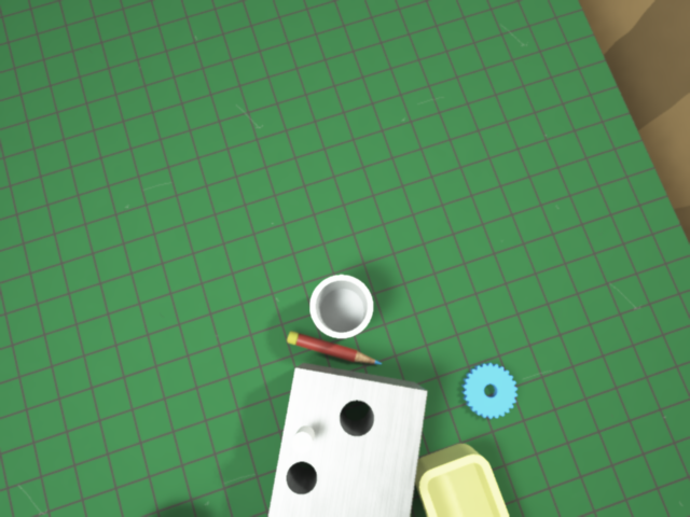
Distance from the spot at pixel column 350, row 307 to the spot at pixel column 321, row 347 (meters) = 0.05
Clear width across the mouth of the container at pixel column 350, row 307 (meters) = 0.04
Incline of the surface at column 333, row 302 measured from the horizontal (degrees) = 0
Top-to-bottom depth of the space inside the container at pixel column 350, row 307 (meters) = 0.06
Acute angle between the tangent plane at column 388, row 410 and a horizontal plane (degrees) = 0
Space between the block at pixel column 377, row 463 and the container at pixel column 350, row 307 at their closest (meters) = 0.03
